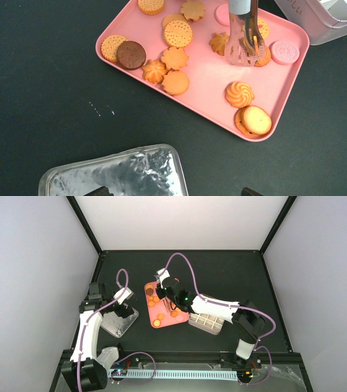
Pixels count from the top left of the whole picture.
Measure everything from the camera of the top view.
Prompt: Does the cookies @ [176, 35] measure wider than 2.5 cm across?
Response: Yes

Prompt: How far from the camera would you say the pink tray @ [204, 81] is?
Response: 27.9 cm

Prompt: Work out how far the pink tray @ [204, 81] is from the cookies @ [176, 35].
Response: 9.0 cm

